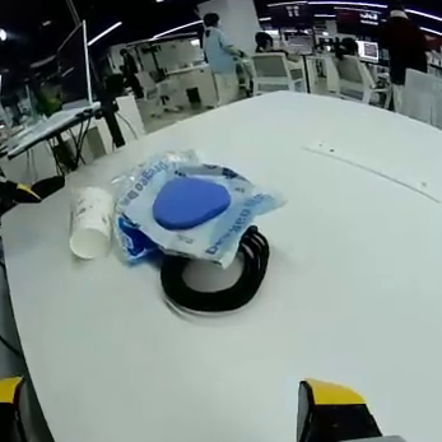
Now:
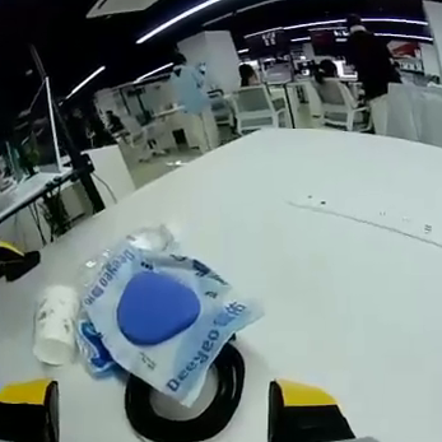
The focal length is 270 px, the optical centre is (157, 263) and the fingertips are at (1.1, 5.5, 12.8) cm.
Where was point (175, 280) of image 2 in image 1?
[207, 181]
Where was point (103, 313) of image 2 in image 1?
[139, 211]
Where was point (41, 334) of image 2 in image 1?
[79, 225]
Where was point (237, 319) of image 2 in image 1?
[264, 202]
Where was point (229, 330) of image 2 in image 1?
[257, 210]
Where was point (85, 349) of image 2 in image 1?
[122, 239]
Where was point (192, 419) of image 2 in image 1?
[223, 290]
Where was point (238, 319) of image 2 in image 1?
[265, 202]
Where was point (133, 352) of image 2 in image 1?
[169, 235]
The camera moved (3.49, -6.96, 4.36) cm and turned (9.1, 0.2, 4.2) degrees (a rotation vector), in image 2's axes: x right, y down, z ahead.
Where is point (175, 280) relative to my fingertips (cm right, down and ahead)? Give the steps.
In image 1: (207, 181)
Lens distortion: too large to triangulate
Depth ~ 27.4 cm
Right of the camera = (x - centre x) * depth / focal length = (175 - 157) * 27.4 / 270 = 1.8 cm
Down from the camera = (y - centre y) * depth / focal length = (280 - 263) * 27.4 / 270 = 1.7 cm
Offset = (right, down, depth) - fingertips = (1.8, 1.7, 27.4) - (1.1, 5.5, 12.8) = (0.7, -3.8, 14.6) cm
Between the fingers? no
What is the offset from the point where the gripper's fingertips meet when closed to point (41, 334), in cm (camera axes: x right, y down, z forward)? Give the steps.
In image 1: (79, 225)
Lens distortion: too large to triangulate
Depth ~ 27.7 cm
Right of the camera ~ -13.1 cm
Down from the camera ~ 8.1 cm
Offset = (right, down, depth) - fingertips = (-13.1, 8.1, 27.7) - (1.1, 5.5, 12.8) = (-14.2, 2.6, 14.9) cm
Between the fingers? no
